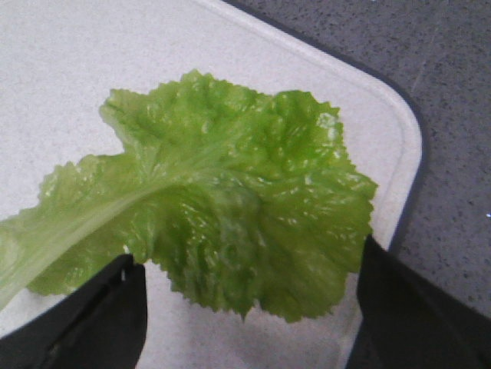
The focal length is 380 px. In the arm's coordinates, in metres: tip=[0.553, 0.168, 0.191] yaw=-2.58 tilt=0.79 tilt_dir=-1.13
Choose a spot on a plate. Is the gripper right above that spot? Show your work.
Plate: pixel (69, 51)
Spot straight below the gripper: (240, 295)
Error right in the image ≈ -0.088 m
Error up in the image ≈ 0.123 m
Image right, in the arm's axes = (cos(yaw), sin(yaw)) = (cos(-2.58), sin(-2.58)) = (-0.846, -0.533)
Image up, in the arm's axes = (-sin(yaw), cos(yaw)) = (0.533, -0.846)
Move = error right · image right + error up · image up = -0.088 · (-0.846, -0.533) + 0.123 · (0.533, -0.846) = (0.140, -0.057) m
Goal = tip + move = (0.553, 0.168) + (0.140, -0.057) = (0.693, 0.111) m
Distance to move = √(0.140² + (-0.057)²) = 0.151 m
Lined up (within 0.02 m)? 0.151 ≥ 0.02, so no
